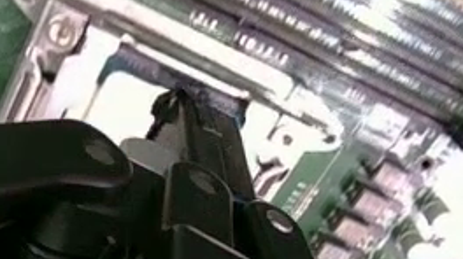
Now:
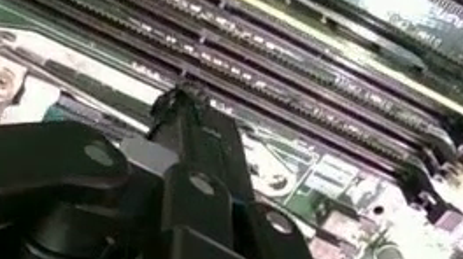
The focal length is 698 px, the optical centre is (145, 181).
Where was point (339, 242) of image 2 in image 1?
[388, 198]
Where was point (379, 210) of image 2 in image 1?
[427, 164]
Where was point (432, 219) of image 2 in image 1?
out of view
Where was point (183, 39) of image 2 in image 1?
out of view
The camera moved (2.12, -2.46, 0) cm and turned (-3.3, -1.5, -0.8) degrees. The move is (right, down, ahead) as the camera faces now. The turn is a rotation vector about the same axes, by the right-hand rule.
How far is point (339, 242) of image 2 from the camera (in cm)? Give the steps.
In image 1: (388, 198)
Lens distortion: small
Without the rotation = (388, 198) rotated by (3.3, 1.5, 0.8) degrees = (409, 161)
Parallax in y = 161 - 242 = -81 px
Pixels from centre = 161 - 181 = -20 px
Depth = (focal length × move down - pixels from centre × move ahead) / parallax = (698 × (-2.46) - (-20) × 0) / (-81) = (-1717.08 - 0) / (-81) = -1717.08 / (-81) = 21.2 cm
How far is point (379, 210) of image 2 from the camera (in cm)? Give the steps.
In image 1: (427, 164)
Lens distortion: small
Without the rotation = (427, 164) rotated by (3.3, 1.5, 0.8) degrees = (450, 127)
Parallax in y = 127 - 210 = -83 px
Pixels from centre = 127 - 181 = -54 px
Depth = (focal length × move down - pixels from centre × move ahead) / parallax = (698 × (-2.46) - (-54) × 0) / (-83) = (-1717.08 - 0) / (-83) = -1717.08 / (-83) = 20.7 cm
